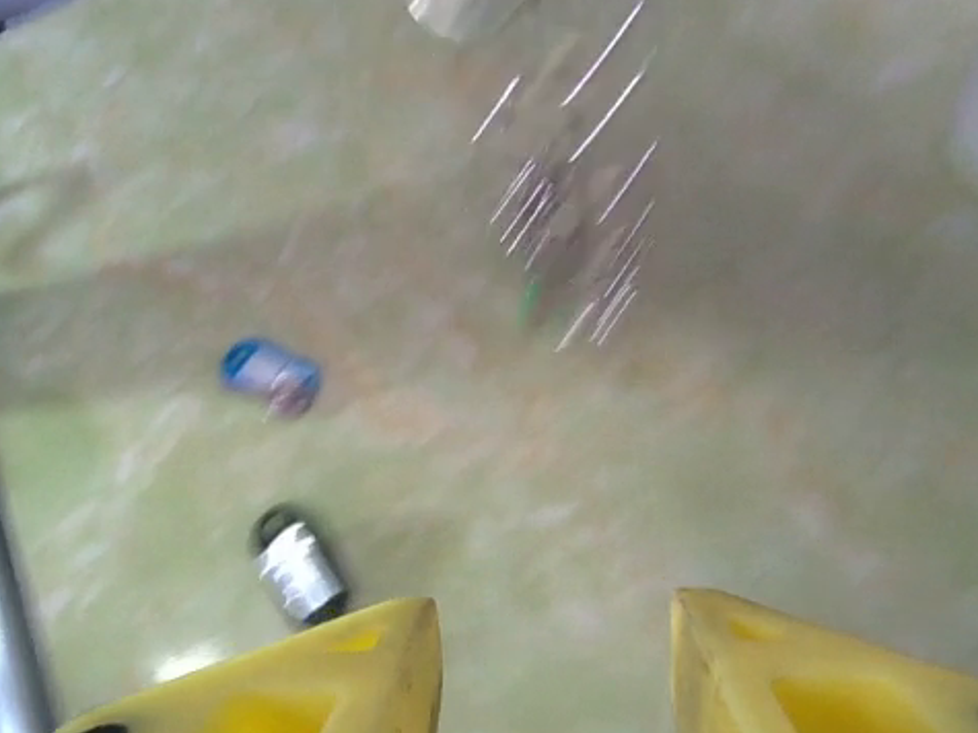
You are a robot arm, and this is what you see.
1. width of the blue-tagged key?
2.2 cm.
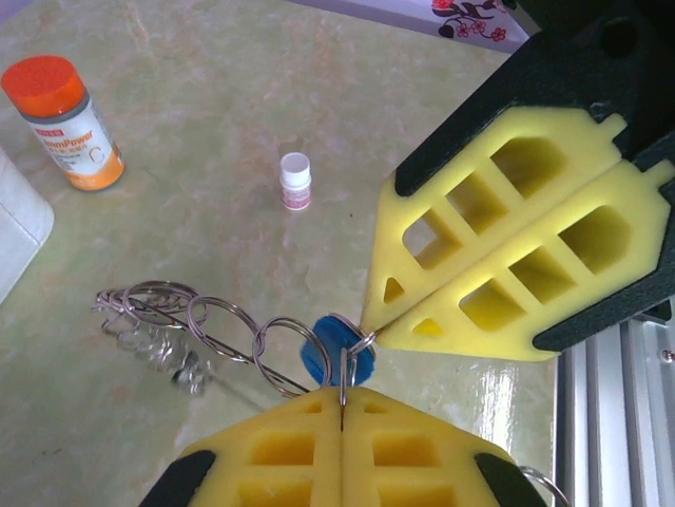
2. width of the small white vial located at (296, 179)?
[A] 4.7 cm
[B] 2.6 cm
B
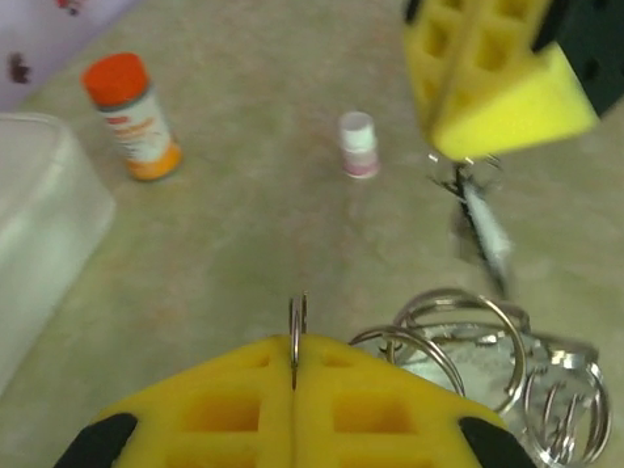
3. width of the orange-capped pill bottle?
[A] 4.5 cm
[B] 21.0 cm
[C] 7.5 cm
[D] 12.5 cm
A
